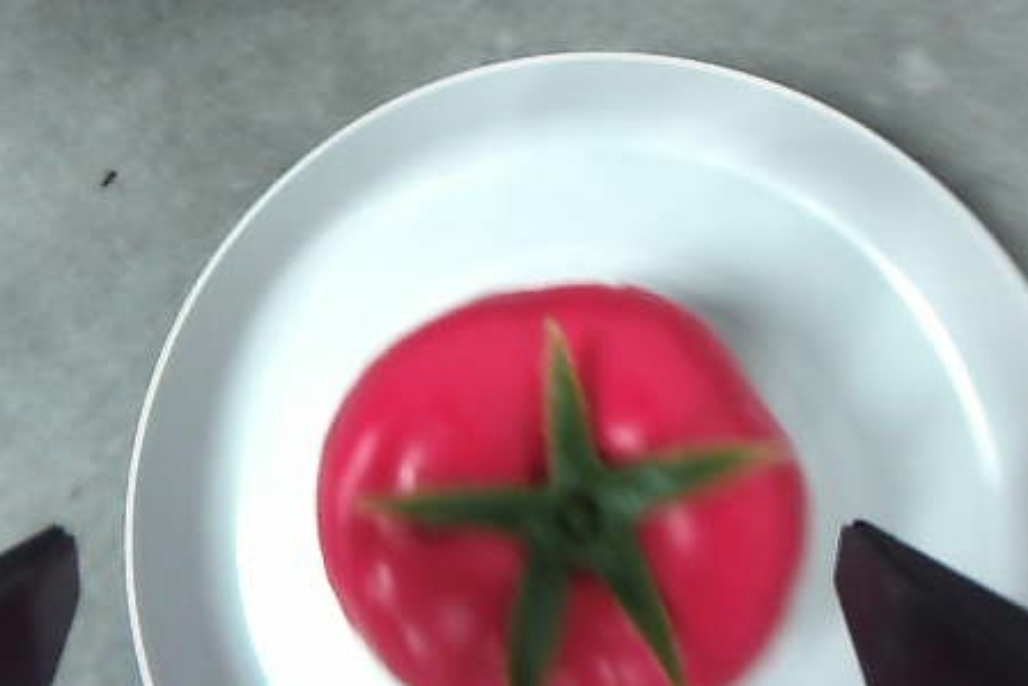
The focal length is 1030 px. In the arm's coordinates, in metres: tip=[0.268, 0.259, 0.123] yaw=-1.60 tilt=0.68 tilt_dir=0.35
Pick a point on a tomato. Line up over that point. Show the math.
Tomato: at (563, 505)
Going straight down, the gripper lands at: (514, 561)
Gap right in the image ≈ 0.008 m
Gap up in the image ≈ 0.008 m
Image right, in the arm's axes = (cos(yaw), sin(yaw)) = (cos(-1.60), sin(-1.60)) = (-0.029, -1.000)
Image up, in the arm's axes = (-sin(yaw), cos(yaw)) = (1.000, -0.029)
Move = gap right * image right + gap up * image up = 0.008 * (-0.029, -1.000) + 0.008 * (1.000, -0.029) = (0.008, -0.008) m
Target = tip + move = (0.268, 0.259) + (0.008, -0.008) = (0.276, 0.251) m
Length of the move = sqrt(0.008^2 + (-0.008)^2) = 0.011 m
Already lined up (within 0.02 m)? 0.011 < 0.02, so yes
